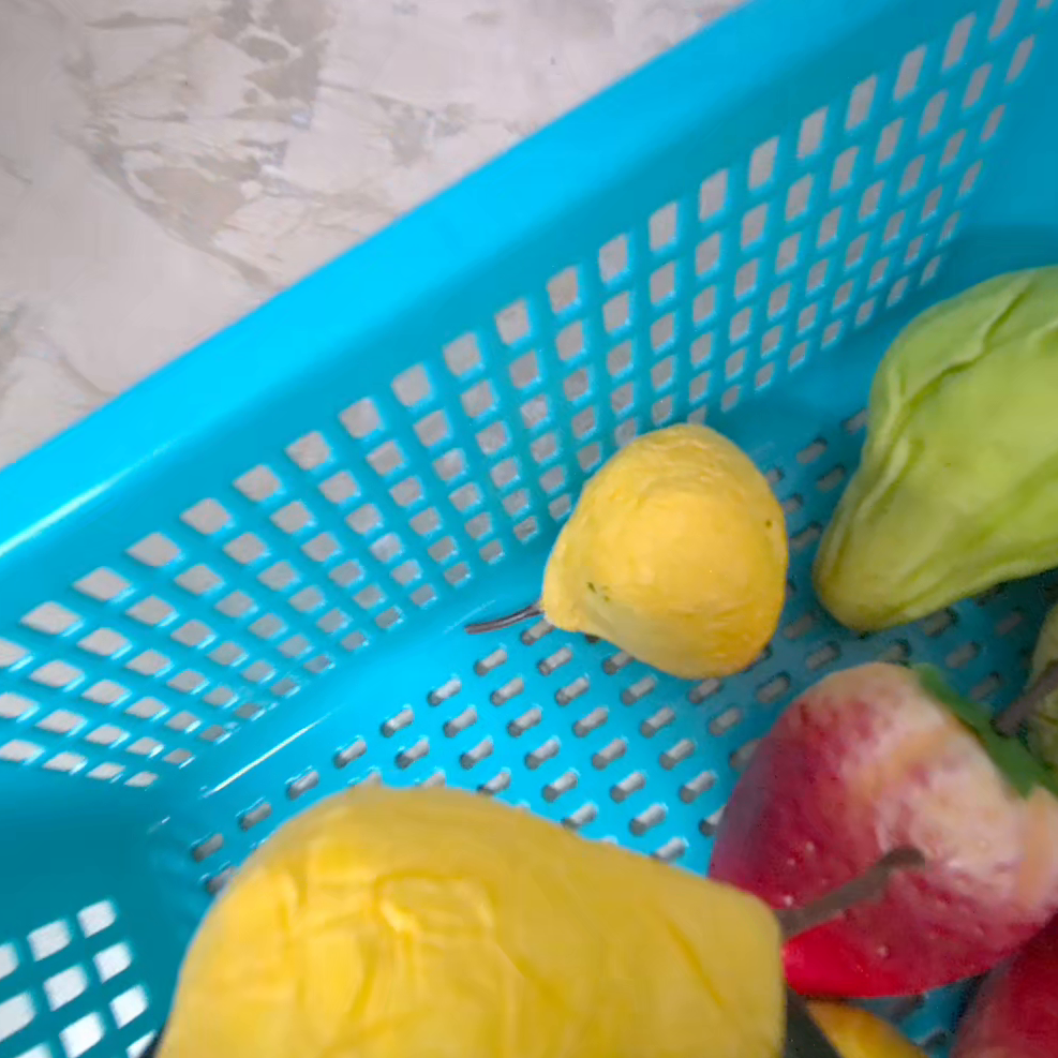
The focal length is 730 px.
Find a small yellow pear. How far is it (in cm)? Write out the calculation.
Position in the image: (676, 555)
Edge pixels: (635, 657), (727, 440)
Apparent size = √((727 − 635)² + (657 − 440)²) = 236 px
Real size ≈ 5.0 cm
Distance from the camera = focal length × real size ÷ apparent size = 730 × 5.0 ÷ 236 = 15.5 cm
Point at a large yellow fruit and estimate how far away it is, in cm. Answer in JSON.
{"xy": [460, 995], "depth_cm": 6.0}
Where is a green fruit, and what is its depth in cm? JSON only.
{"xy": [1028, 437], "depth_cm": 14.5}
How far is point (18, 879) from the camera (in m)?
0.16
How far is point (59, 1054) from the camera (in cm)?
15.2
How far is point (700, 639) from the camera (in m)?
0.16
